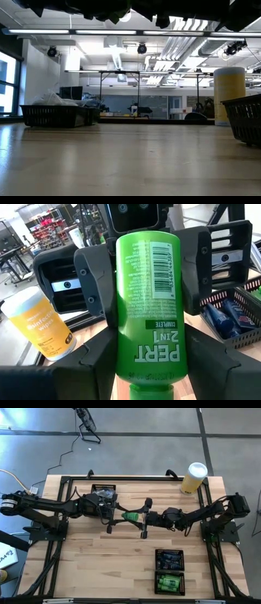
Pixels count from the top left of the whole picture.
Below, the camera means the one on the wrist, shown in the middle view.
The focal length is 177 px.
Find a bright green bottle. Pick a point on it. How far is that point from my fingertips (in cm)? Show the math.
Where the fingertips would meet: at (149, 334), depth ≈ 11.0 cm
Bright green bottle: at (148, 302), depth ≈ 8.5 cm
Forward = object depth − fingertip depth = 8.5 − 11.0 = -2.5 cm
Right of the fingertips ≈ -0.3 cm
Down from the fingertips ≈ -2.0 cm
Distance = √(forward² + right² + down²) = √((-2.5)² + (-0.3)² + (-2.0)²) = 3.2 cm
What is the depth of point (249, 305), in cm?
38.6
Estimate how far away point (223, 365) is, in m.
0.061
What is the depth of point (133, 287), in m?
0.088
